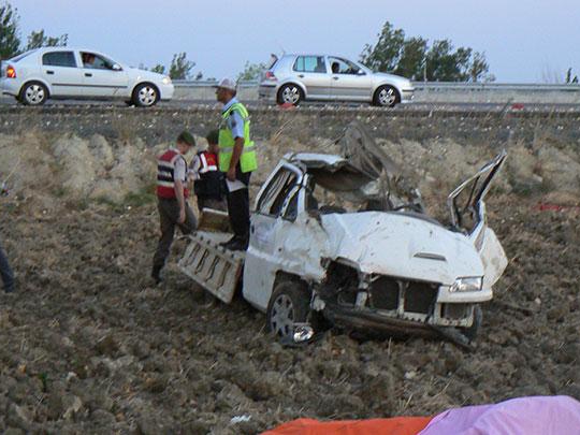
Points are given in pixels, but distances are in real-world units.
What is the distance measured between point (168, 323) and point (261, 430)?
3.85 m

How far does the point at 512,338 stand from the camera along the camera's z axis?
34.4 ft

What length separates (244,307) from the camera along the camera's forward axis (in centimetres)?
1187

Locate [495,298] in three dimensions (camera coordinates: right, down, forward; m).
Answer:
(2.21, 0.87, 12.22)

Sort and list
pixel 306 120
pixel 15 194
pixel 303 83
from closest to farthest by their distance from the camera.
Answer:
pixel 15 194 < pixel 306 120 < pixel 303 83

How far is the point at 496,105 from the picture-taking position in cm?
2965

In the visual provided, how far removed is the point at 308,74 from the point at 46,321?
1641 cm

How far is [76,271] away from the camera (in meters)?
13.8

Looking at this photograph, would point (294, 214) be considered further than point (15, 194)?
No

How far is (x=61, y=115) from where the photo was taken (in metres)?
21.5

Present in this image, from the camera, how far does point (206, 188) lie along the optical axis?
13.7 m

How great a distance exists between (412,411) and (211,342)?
2.52m

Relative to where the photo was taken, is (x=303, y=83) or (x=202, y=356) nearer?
(x=202, y=356)

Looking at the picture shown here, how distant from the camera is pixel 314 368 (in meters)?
9.08

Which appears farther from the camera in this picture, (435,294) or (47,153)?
(47,153)

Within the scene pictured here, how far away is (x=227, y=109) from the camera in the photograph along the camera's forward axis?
39.6 ft

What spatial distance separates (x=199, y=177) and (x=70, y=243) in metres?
2.75

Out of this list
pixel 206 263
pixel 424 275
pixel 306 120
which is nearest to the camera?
pixel 424 275

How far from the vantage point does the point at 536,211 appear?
18.0 meters

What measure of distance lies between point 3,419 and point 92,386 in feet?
3.40

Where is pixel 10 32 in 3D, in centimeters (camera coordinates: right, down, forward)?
(-1235, -816, 5059)

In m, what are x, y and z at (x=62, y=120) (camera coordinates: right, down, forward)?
(-4.17, -1.78, 21.04)

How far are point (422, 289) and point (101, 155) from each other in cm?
1072
